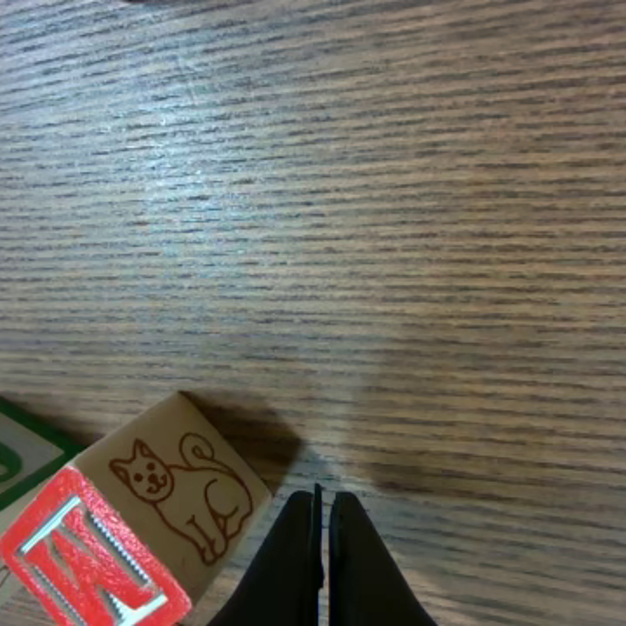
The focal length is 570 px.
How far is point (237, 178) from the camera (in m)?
0.097
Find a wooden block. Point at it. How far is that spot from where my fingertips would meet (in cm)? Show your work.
Where the fingertips would meet: at (323, 518), depth: about 9.5 cm
Wooden block: at (119, 545), depth: about 8.4 cm
Forward = object depth - fingertip depth = 8.4 - 9.5 = -1.1 cm
Right of the fingertips: about -3.1 cm
Down from the fingertips: about 0.0 cm
Distance = sqrt(forward^2 + right^2 + down^2) = sqrt((-1.1)^2 + (-3.1)^2 + 0.0^2) = 3.3 cm
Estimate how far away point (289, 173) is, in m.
0.094
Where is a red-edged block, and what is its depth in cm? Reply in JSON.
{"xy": [73, 553], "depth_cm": 8.7}
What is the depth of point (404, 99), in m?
0.085
